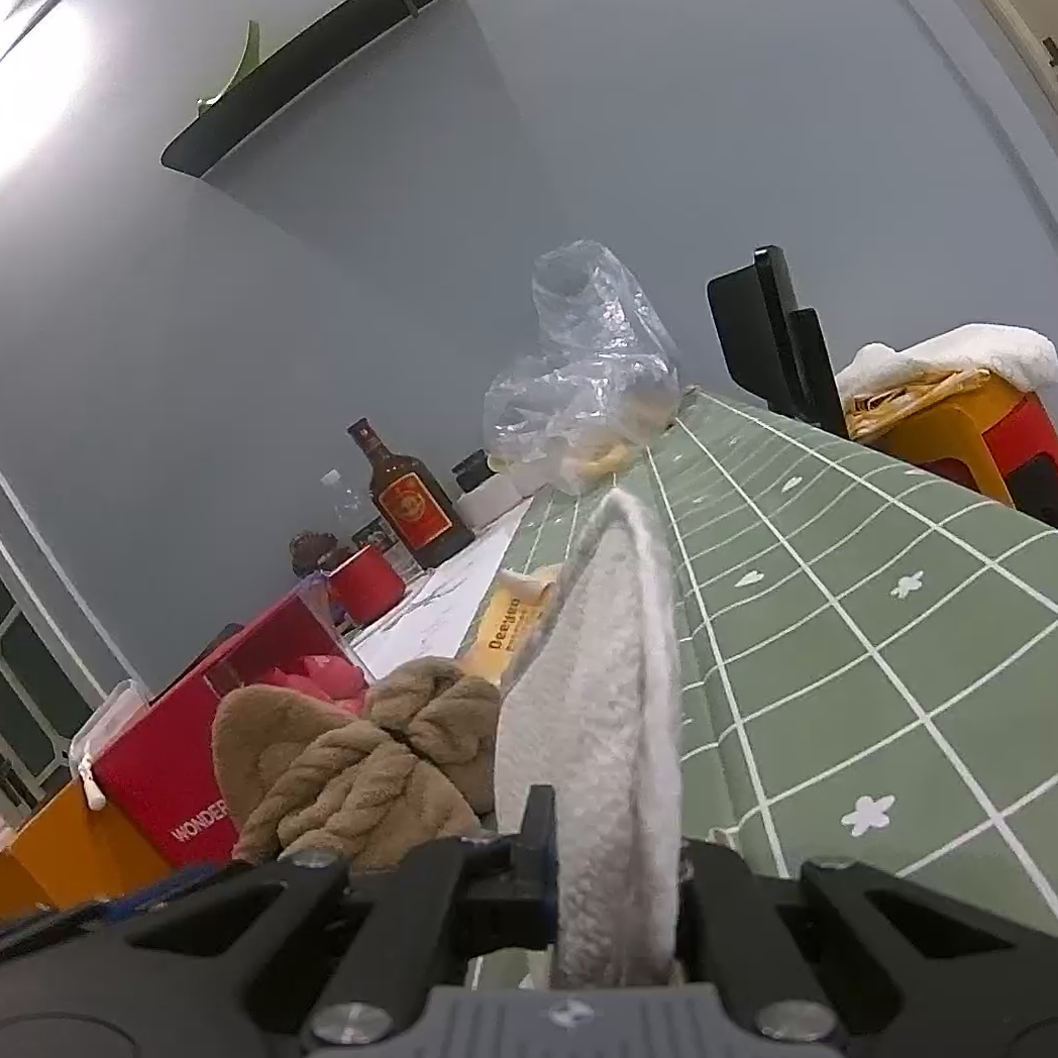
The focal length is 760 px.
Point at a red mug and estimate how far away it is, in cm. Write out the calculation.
Location: (365, 580)
Opposite edges: (342, 605), (391, 566)
Span in pixels = sqrt((391 - 342)^2 + (605 - 566)^2) = 63 px
Physical span ≈ 8.8 cm
Distance from the camera = focal length * physical span / span in pixels = 760 * 8.8 / 63 = 106.2 cm
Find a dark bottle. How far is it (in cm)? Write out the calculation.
Location: (405, 490)
Opposite edges: (377, 507), (429, 472)
Span in pixels = sqrt((429 - 377)^2 + (507 - 472)^2) = 63 px
Physical span ≈ 9.4 cm
Distance from the camera = focal length * physical span / span in pixels = 760 * 9.4 / 63 = 113.4 cm
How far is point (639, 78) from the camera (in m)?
1.00
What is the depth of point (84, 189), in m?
1.05
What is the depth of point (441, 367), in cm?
118.3
